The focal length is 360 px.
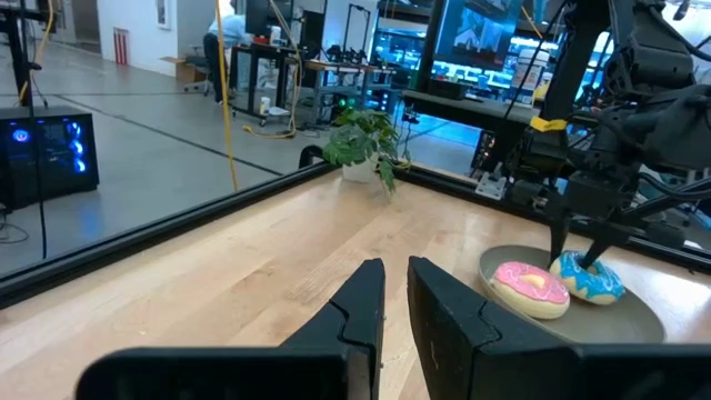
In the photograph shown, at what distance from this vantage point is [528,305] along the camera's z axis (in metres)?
0.37

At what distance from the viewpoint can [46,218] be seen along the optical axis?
5.561 feet

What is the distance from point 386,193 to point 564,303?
36.1 cm

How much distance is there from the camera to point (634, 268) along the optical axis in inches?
22.22

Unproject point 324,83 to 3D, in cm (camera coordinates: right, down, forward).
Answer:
(-34.7, -124.0, 372.0)

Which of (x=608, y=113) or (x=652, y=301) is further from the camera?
(x=652, y=301)

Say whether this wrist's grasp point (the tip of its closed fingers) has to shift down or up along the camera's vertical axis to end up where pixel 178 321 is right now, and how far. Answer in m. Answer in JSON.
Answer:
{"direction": "down", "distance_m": 0.082}

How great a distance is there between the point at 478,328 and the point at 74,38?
650.6cm

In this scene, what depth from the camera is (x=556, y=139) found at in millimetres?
637

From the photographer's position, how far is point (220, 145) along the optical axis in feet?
10.04

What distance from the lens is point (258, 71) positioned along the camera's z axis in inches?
142.56

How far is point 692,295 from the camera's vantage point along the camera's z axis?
514 mm

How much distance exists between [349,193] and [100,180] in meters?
2.16

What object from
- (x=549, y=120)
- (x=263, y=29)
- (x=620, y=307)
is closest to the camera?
(x=620, y=307)

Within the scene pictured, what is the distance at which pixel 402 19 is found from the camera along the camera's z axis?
12.018ft

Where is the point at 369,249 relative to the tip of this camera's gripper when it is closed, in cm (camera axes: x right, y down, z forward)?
(0.4, 4.1, 36.2)

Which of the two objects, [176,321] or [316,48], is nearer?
[176,321]

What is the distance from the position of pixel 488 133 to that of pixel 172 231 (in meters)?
1.06

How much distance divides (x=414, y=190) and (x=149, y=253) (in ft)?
1.59

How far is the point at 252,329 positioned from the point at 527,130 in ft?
1.97

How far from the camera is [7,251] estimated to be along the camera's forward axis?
1.48 meters

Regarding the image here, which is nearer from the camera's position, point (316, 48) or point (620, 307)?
point (620, 307)

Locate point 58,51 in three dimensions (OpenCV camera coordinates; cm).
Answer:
(-393.7, -199.5, 466.9)

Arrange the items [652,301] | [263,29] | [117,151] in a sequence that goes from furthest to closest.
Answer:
[263,29] → [117,151] → [652,301]

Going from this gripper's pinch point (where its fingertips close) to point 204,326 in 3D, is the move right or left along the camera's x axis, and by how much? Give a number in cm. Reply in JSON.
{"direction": "left", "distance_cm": 14.1}

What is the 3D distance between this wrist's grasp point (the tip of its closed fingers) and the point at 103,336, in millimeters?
287

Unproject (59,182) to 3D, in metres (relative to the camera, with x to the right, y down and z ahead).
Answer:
(-1.623, -0.114, 1.930)
